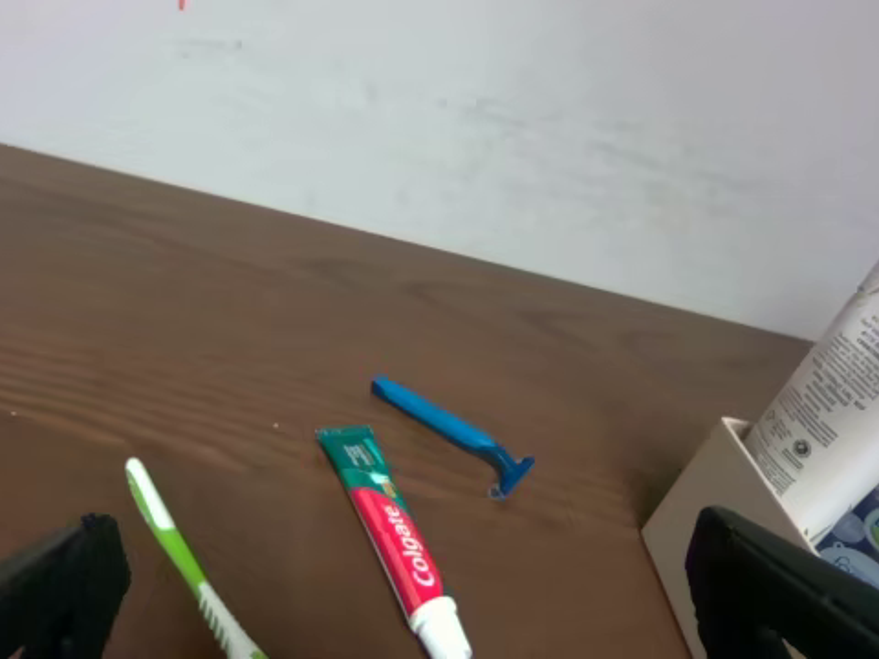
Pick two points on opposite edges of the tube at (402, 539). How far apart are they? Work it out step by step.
True size ≈ 2.2 cm
Endpoints: (377, 552), (418, 532)
Size in the image = √((418 - 377)² + (552 - 532)²) = 46 px
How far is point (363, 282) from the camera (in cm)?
52.2
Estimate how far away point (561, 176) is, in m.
0.57
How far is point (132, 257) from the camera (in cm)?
46.6
